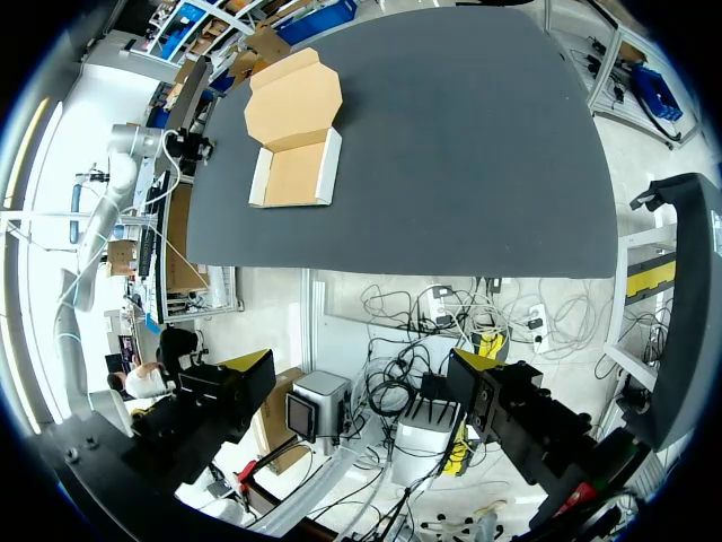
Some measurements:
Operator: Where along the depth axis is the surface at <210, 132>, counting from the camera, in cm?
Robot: 68.8 cm
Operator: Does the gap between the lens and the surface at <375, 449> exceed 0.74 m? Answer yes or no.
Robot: Yes
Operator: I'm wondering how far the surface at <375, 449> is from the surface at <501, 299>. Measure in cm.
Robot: 95.9 cm
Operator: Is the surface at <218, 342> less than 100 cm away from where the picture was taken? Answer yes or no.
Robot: No
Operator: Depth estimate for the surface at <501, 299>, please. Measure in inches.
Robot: 35.8 in
